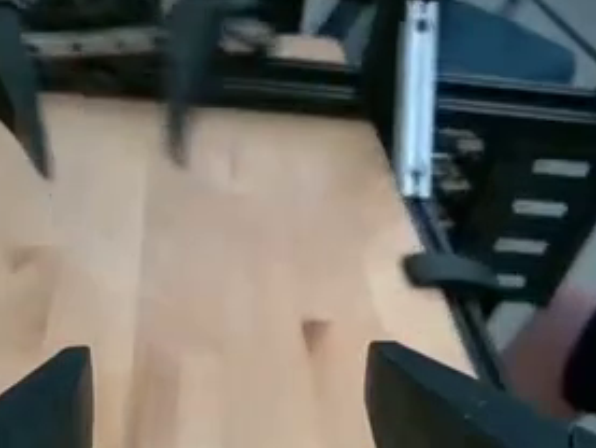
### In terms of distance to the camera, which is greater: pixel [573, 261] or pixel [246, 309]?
pixel [573, 261]

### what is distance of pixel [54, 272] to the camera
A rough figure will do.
39 centimeters

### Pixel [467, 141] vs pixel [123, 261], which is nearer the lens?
pixel [123, 261]

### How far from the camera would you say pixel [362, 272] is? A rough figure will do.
45 centimeters

